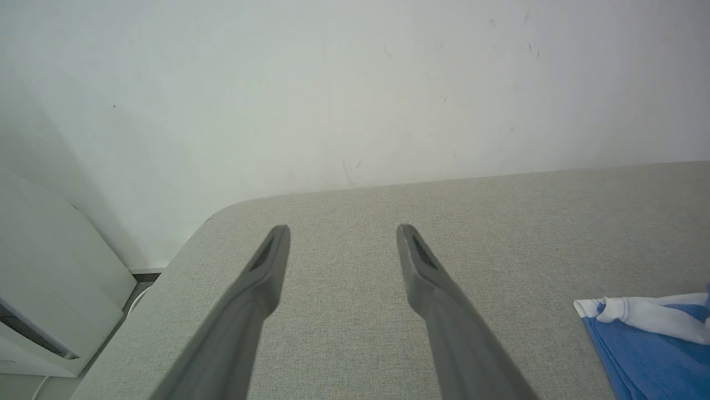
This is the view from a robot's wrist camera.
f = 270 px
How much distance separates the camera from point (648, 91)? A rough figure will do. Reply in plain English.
The depth is 540 mm.

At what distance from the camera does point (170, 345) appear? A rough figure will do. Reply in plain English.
The camera is 297 mm from point (170, 345).

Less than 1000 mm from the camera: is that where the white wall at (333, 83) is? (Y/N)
Y

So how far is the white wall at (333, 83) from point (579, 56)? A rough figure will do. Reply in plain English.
Just about 494 mm.

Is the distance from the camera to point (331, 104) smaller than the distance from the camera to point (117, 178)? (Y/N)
Y

